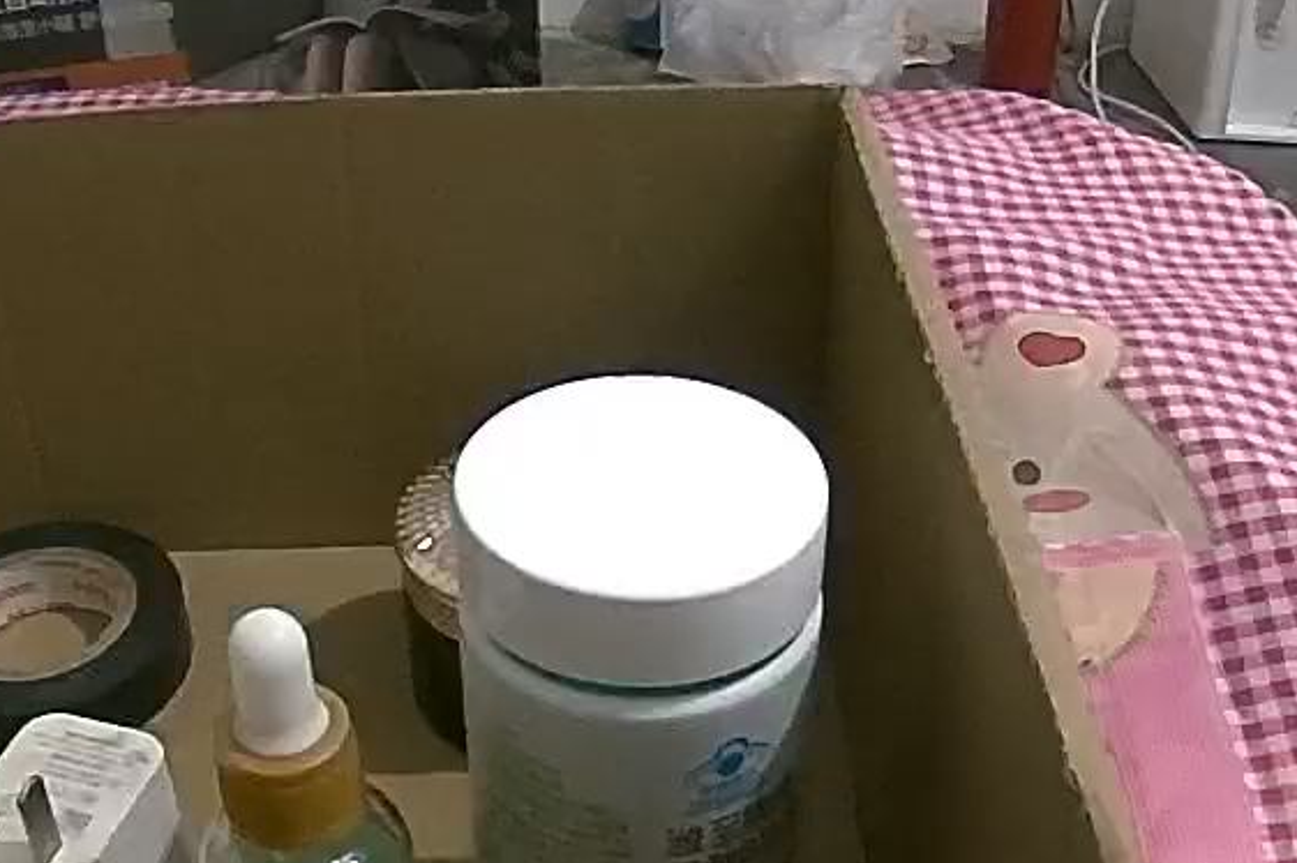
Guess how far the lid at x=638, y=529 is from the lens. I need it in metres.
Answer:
0.23 m.
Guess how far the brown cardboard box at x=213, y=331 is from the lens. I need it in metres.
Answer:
0.38 m.
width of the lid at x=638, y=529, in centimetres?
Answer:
5 cm.
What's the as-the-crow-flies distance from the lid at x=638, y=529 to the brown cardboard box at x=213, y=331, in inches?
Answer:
7 in.
